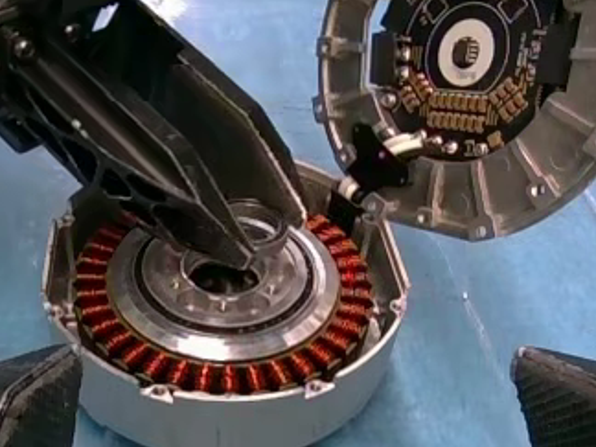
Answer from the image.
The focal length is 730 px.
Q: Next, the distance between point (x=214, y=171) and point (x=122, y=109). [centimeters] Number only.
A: 3.7
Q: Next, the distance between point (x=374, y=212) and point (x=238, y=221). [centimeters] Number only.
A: 5.0
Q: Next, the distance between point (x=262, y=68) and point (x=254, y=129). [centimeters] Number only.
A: 15.6
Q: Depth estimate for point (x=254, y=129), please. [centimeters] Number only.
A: 18.4
